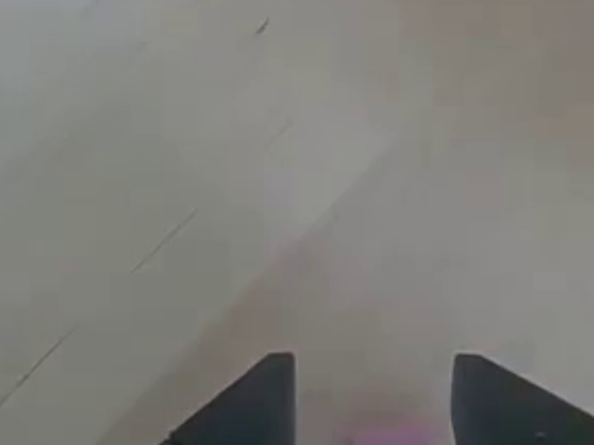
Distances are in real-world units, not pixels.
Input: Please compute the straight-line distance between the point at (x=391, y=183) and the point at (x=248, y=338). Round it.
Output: approx. 4cm
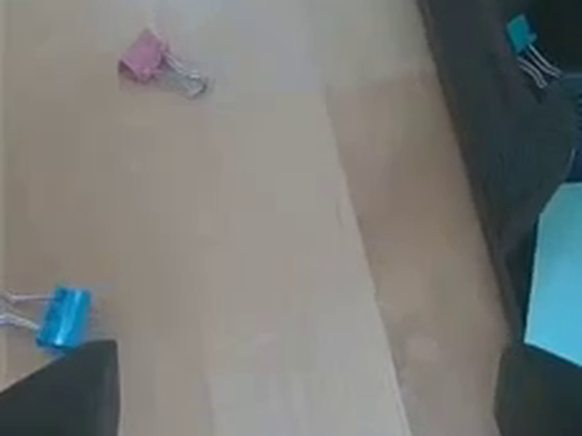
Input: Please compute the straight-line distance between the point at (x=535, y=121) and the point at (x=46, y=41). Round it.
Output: approx. 14cm
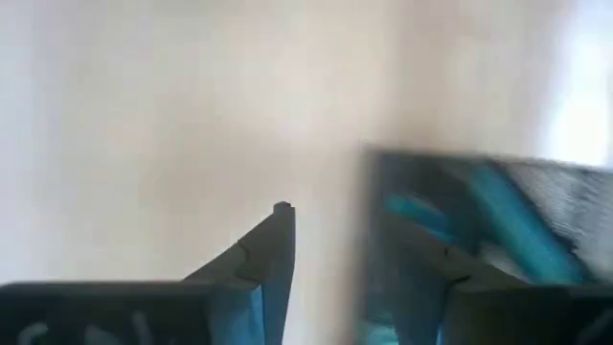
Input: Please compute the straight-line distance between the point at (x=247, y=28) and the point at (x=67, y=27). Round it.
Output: approx. 9cm
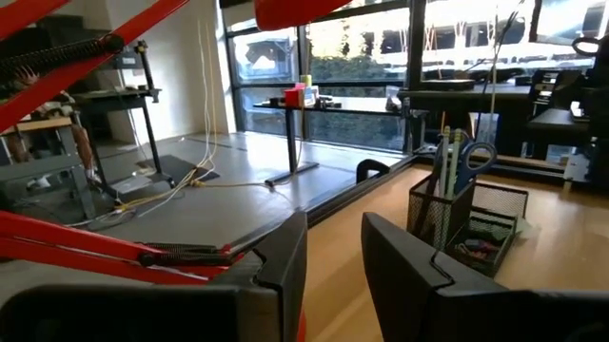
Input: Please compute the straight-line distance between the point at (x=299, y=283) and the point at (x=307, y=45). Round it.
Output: approx. 395cm
